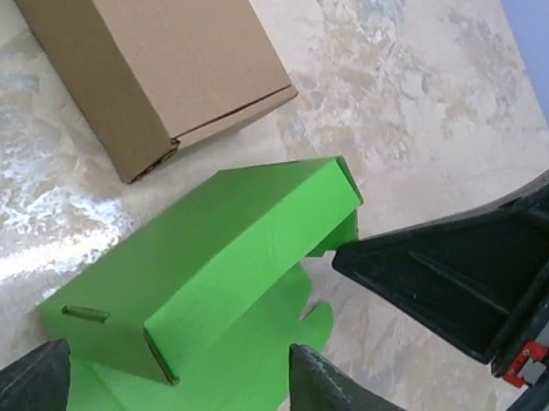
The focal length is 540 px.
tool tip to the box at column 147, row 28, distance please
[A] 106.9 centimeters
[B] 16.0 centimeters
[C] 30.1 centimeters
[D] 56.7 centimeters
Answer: B
